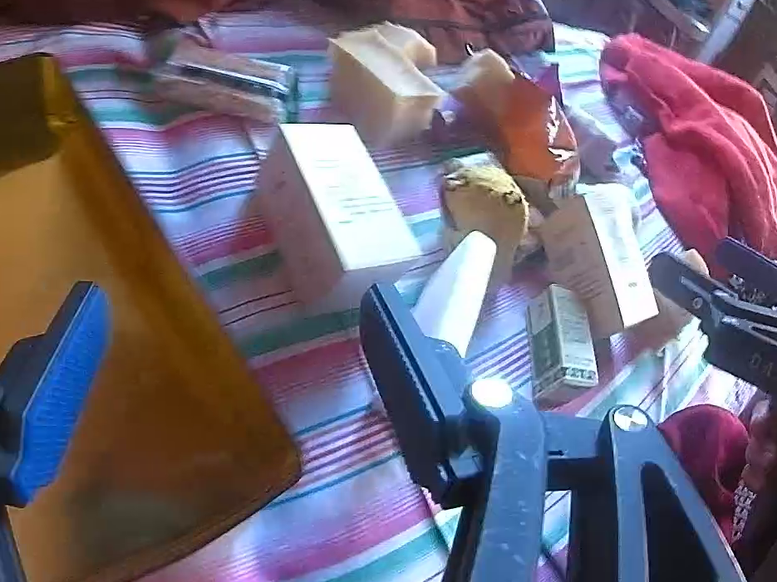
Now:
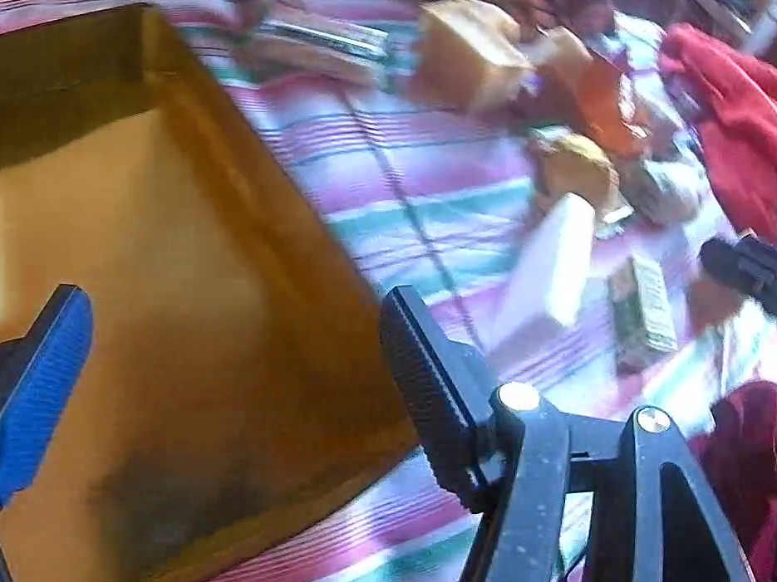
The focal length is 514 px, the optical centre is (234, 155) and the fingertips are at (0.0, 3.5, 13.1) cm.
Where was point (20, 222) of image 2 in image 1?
out of view
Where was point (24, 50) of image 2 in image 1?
out of view
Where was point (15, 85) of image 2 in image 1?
out of view
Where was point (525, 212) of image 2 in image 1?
[436, 245]
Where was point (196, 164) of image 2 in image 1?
[91, 209]
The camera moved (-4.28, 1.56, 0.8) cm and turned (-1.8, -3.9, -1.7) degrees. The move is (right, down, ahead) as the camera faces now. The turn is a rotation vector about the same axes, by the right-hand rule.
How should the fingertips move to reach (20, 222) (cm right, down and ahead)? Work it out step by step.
In image 1: out of view, so can't triangulate
Depth by eye ≈ 25.2 cm
Right of the camera ≈ -11.3 cm
Down from the camera ≈ 3.6 cm
From the fingertips = (right, down, depth) − fingertips = (-11.3, 3.6, 25.2) − (0.0, 3.5, 13.1) = (-11.3, 0.1, 12.1) cm
Between the fingers? no
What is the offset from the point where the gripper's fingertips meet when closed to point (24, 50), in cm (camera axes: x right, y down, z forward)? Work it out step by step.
In image 1: out of view, so can't triangulate
Depth by eye ≈ 28.0 cm
Right of the camera ≈ -12.4 cm
Down from the camera ≈ -6.2 cm
From the fingertips = (right, down, depth) − fingertips = (-12.4, -6.2, 28.0) − (0.0, 3.5, 13.1) = (-12.4, -9.7, 14.9) cm
Between the fingers? no
